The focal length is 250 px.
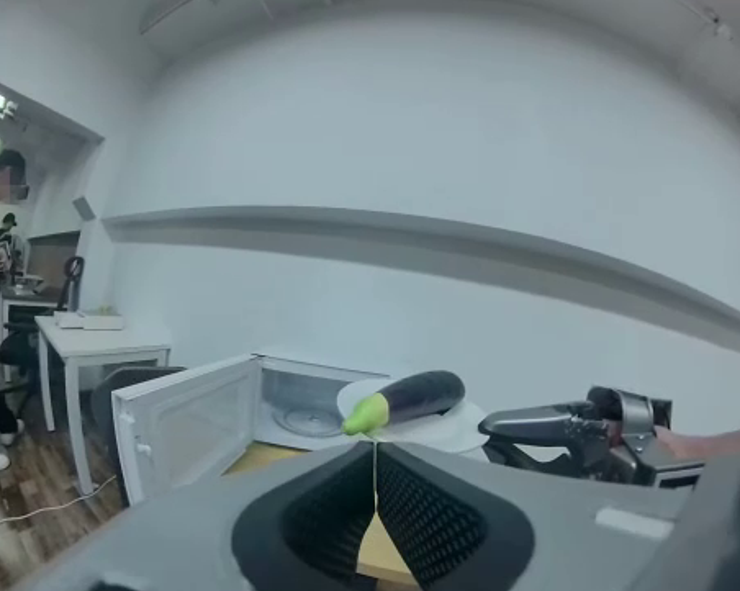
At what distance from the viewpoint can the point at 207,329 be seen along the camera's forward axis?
3.704 ft

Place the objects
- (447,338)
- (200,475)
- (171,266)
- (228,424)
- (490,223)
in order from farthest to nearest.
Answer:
(171,266) > (447,338) > (490,223) > (228,424) > (200,475)

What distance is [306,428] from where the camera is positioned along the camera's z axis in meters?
0.645

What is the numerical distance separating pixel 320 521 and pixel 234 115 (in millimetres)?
1665

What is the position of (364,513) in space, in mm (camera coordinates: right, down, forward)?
(-3, 94, 83)

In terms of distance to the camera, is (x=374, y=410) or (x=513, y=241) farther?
(x=513, y=241)

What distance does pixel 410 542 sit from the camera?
0.068 m

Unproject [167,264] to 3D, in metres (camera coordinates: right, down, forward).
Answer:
(-1.221, -0.217, 1.270)

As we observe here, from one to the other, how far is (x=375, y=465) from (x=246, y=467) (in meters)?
0.579

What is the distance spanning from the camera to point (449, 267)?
0.933m

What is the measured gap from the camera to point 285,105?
40.92 inches

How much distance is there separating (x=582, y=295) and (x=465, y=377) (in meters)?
0.583

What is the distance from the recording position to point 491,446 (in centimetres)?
18.5

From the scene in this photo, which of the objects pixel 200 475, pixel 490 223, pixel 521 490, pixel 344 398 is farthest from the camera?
pixel 490 223

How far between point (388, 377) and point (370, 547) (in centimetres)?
38.3

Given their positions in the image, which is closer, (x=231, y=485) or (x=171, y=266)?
(x=231, y=485)

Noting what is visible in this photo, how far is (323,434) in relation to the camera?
2.031 feet

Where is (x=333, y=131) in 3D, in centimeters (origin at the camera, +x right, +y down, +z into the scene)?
(-15.3, -68.7, 94.7)

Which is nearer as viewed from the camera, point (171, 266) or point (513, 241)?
point (513, 241)

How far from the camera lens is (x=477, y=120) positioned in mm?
814

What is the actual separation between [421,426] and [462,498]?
17.7cm

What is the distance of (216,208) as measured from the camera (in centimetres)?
105.6

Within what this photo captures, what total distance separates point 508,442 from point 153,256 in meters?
1.955
